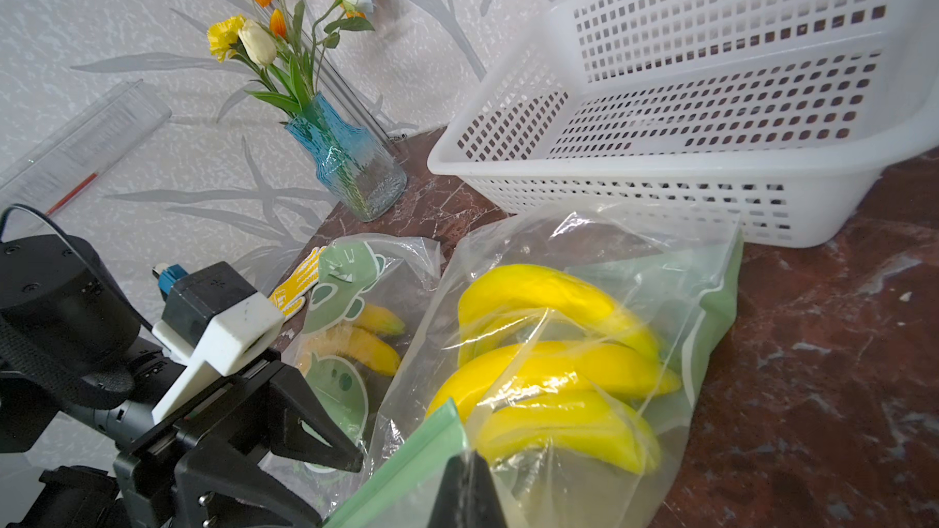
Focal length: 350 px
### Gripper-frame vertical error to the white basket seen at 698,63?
up: 10.6 centimetres

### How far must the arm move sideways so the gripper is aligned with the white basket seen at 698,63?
right: 23.3 centimetres

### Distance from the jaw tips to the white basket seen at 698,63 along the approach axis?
34.2 centimetres

